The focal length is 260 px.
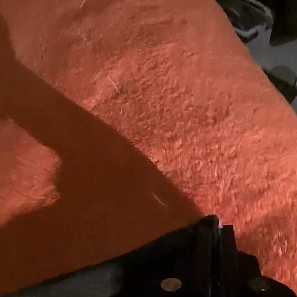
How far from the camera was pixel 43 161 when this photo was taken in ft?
0.647

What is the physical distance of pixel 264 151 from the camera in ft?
0.511

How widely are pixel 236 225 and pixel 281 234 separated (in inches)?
1.11

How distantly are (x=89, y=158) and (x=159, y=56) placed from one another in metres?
0.105

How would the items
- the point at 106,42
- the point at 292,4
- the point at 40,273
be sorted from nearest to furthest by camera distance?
the point at 40,273 → the point at 106,42 → the point at 292,4

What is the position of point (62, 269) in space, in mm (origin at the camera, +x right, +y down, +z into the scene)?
(-64, 80, 156)

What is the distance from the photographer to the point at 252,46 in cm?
76.6

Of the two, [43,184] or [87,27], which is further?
[87,27]

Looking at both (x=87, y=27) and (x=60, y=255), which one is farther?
(x=87, y=27)

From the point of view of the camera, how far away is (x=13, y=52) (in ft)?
0.932

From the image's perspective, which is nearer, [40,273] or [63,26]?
[40,273]

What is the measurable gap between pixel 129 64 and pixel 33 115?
10.1 cm

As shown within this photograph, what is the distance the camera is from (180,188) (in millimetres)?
163

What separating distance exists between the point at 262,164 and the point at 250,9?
2.389ft

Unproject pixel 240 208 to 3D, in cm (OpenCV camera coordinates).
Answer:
(5.5, 3.7, 14.5)

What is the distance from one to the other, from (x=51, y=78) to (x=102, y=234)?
0.540 feet

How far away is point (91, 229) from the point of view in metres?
0.165

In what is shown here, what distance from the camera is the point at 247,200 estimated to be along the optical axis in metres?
0.145

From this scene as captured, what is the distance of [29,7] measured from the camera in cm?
33.7

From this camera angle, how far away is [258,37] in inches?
29.06

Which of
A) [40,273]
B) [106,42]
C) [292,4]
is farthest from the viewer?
[292,4]

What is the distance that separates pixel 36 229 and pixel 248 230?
0.492 feet

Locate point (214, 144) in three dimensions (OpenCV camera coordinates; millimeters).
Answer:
(44, -3, 167)
